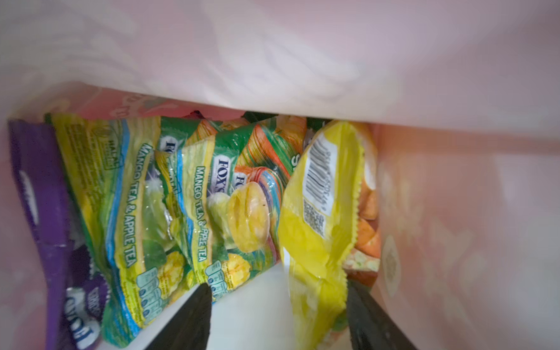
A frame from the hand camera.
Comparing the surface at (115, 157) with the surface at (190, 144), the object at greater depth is the surface at (190, 144).
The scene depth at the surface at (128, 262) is 122 mm.
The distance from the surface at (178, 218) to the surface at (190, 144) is 44 mm.
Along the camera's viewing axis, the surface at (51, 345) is 111 mm out.
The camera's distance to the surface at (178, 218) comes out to 134 mm.
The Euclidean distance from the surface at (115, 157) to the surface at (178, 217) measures 46 mm.
